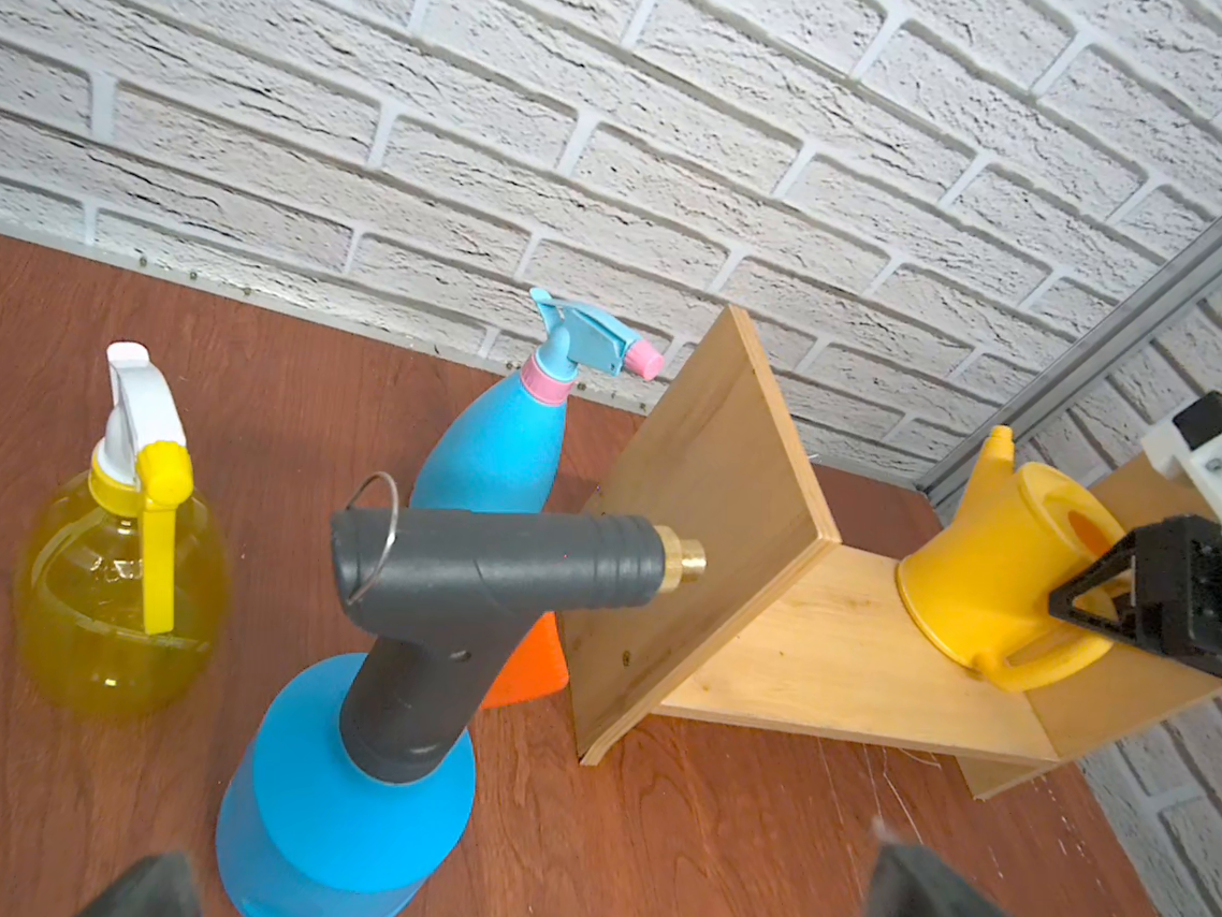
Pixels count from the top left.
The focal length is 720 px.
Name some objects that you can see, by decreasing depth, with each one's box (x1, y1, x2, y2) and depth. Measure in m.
1. blue spray bottle: [410, 287, 665, 513], 0.430 m
2. yellow spray bottle: [14, 343, 229, 718], 0.293 m

